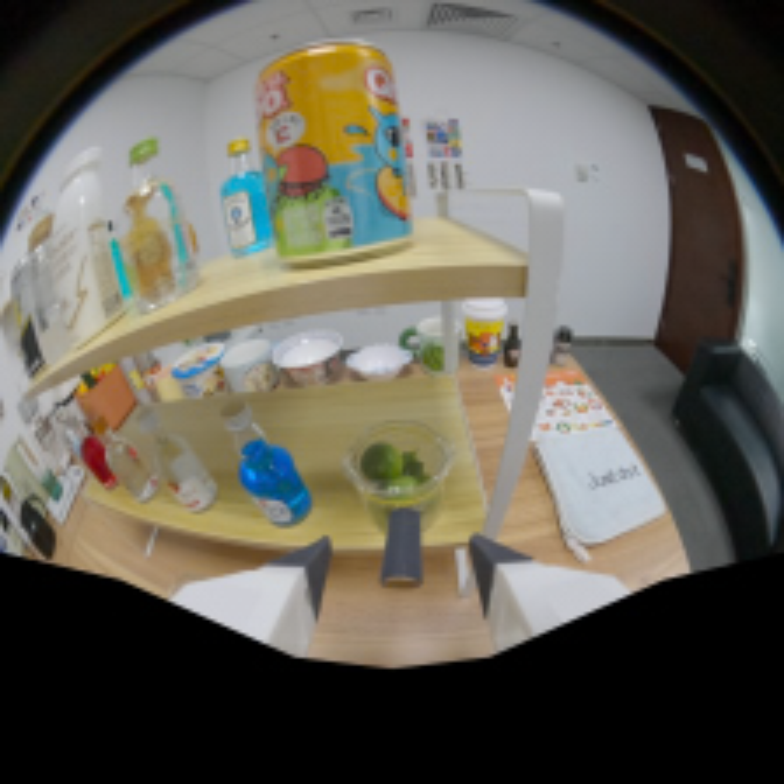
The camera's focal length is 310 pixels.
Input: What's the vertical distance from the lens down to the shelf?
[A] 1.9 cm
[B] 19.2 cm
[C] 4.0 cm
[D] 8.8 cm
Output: [B]
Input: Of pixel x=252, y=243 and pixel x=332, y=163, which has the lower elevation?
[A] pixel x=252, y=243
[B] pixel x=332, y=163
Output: [A]
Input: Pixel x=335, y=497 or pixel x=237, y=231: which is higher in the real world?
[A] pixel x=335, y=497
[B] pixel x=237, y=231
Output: [B]
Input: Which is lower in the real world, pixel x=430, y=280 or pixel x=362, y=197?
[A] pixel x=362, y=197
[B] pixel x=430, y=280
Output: [B]
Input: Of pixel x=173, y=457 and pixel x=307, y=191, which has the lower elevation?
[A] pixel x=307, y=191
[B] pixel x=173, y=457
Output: [B]
